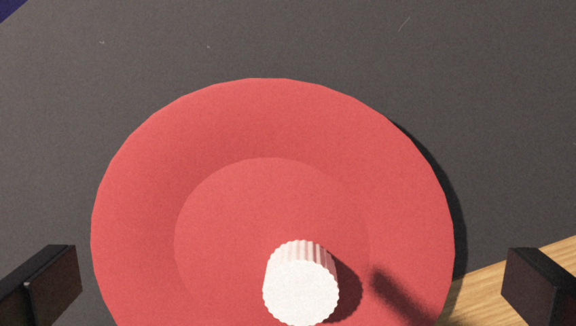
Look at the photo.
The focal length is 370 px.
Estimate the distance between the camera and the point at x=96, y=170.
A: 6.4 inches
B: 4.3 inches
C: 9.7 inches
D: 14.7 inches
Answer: C: 9.7 inches
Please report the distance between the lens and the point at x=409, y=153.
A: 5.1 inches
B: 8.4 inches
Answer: B: 8.4 inches
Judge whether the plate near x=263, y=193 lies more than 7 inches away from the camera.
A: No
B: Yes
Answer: B: Yes
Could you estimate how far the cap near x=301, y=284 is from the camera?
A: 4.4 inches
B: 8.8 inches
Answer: B: 8.8 inches
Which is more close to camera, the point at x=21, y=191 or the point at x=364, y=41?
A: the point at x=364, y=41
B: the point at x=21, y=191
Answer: A: the point at x=364, y=41
